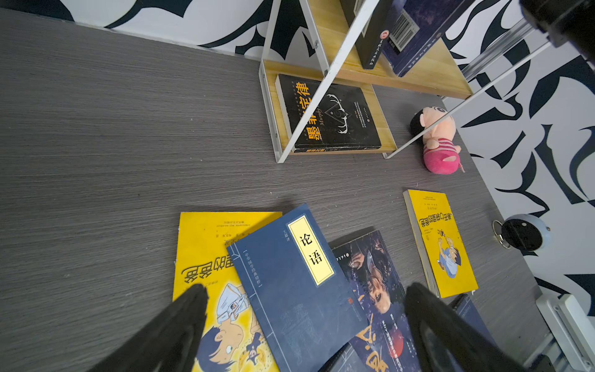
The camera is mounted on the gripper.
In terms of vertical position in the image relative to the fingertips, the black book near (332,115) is further up.
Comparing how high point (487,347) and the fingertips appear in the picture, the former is lower.
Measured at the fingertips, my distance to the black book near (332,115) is 368 millimetres.
